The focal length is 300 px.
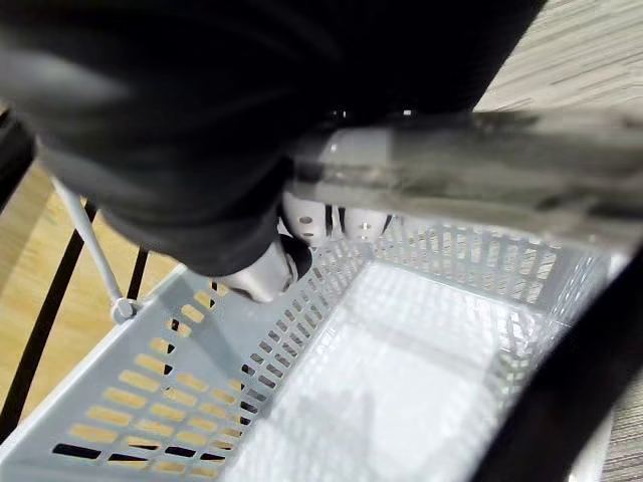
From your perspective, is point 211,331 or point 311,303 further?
point 311,303

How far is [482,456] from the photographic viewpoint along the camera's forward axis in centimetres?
20.3

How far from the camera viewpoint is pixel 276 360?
29.6cm

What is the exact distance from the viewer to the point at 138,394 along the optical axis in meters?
0.189

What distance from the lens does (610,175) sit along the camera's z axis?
4.0 centimetres

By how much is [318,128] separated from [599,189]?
0.051 meters

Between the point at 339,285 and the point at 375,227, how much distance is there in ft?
0.826

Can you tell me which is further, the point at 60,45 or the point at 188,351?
the point at 188,351

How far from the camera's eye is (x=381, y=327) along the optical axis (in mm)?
324

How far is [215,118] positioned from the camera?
51 mm

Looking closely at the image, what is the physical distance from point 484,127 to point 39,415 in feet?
0.724

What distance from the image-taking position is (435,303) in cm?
32.1

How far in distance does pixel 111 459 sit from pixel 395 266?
0.997 feet

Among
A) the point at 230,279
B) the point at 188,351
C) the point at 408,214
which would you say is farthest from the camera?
the point at 188,351

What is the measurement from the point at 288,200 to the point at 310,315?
0.250 m

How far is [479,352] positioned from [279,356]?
187mm

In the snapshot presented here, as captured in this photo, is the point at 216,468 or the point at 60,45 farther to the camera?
the point at 216,468

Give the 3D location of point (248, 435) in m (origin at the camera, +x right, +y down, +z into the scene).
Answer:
(-0.061, 0.172, 0.284)

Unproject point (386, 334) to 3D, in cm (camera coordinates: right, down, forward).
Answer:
(7.6, 8.6, 31.8)

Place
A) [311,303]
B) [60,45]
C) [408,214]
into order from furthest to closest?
1. [311,303]
2. [408,214]
3. [60,45]

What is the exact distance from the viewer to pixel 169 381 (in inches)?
8.14

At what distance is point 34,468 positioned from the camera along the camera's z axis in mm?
148

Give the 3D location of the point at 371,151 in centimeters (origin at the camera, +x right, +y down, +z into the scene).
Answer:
(1.2, -2.1, 6.1)
